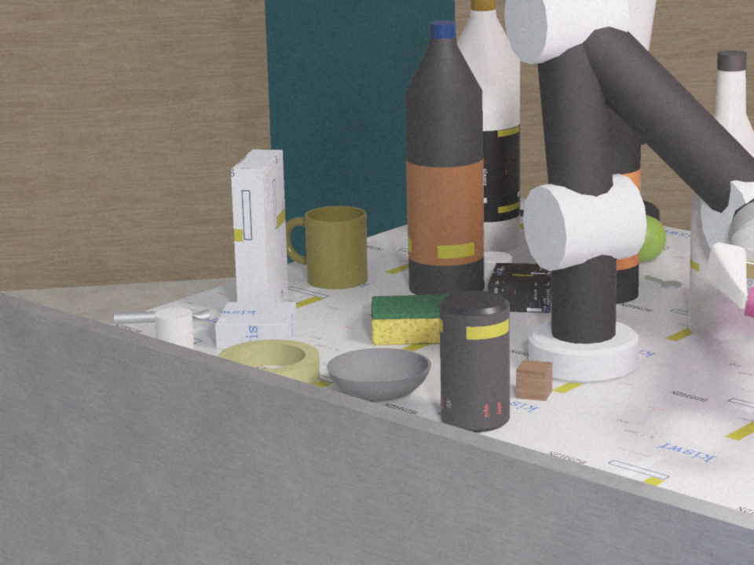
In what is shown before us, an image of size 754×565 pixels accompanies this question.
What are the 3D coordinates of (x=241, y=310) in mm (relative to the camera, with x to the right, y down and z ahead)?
(-147, 30, 2125)

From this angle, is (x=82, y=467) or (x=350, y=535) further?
(x=82, y=467)

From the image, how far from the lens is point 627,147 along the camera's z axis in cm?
215.3

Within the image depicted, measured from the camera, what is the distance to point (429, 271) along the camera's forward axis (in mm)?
2231

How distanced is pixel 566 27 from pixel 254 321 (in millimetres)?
469

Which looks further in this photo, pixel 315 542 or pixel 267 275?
pixel 267 275

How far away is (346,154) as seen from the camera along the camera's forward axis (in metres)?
3.925

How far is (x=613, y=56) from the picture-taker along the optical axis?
191.0 centimetres

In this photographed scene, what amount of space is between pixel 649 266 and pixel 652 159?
10.581ft

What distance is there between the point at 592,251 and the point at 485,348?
0.187 meters

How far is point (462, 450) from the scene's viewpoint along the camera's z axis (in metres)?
1.375

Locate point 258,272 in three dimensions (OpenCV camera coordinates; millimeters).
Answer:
(-133, -11, 2177)

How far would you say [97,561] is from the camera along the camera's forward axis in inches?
67.02

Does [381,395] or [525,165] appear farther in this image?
[525,165]

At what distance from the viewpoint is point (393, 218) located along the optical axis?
388.1 centimetres

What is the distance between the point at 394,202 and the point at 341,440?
95.60 inches

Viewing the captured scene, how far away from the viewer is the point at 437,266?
7.301 ft
